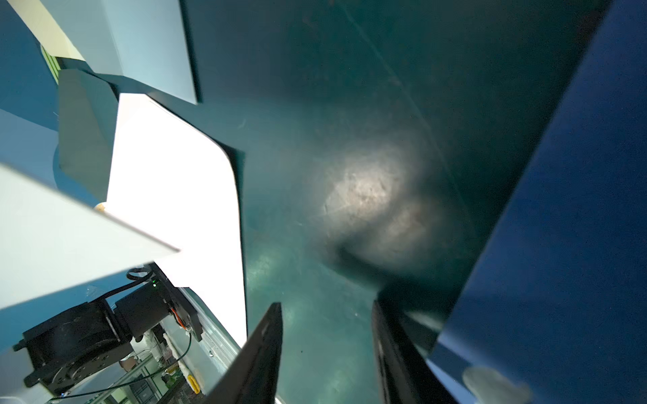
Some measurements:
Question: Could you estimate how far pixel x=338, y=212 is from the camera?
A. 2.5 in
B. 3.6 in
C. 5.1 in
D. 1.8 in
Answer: B. 3.6 in

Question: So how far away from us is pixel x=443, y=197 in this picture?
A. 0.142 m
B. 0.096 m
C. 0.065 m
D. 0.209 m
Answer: C. 0.065 m

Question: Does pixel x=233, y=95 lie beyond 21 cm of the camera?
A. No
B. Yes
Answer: A. No

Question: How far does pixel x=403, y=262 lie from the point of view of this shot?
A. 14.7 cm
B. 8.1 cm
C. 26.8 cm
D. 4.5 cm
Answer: B. 8.1 cm

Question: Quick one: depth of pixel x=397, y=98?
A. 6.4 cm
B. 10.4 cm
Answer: A. 6.4 cm

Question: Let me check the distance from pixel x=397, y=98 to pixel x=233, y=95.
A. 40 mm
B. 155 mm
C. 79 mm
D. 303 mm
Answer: C. 79 mm

